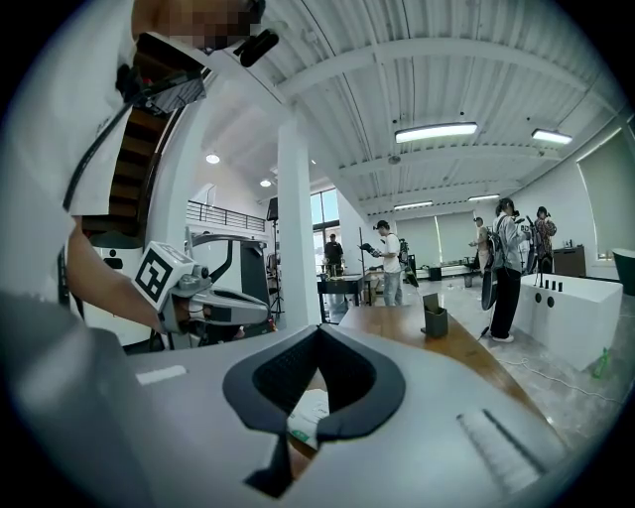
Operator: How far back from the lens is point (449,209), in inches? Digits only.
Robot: 161.6
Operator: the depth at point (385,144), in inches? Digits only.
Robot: 80.2
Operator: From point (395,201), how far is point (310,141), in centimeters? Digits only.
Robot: 349.6
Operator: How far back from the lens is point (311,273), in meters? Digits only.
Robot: 1.267
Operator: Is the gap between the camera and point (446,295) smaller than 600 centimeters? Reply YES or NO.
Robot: YES
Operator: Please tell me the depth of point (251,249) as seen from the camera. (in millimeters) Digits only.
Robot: 1254
